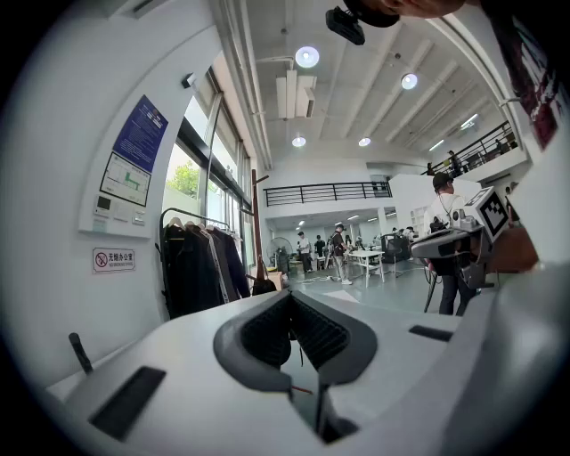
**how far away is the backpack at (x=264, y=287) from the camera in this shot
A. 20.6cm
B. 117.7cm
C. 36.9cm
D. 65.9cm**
D

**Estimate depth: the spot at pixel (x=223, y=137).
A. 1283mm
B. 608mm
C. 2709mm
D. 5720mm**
C

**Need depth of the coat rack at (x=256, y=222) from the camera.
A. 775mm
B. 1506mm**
A

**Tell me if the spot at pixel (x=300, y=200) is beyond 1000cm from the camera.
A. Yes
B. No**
B

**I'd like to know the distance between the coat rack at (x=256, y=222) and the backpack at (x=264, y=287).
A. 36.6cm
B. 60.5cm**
A

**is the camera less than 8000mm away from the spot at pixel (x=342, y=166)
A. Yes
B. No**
A

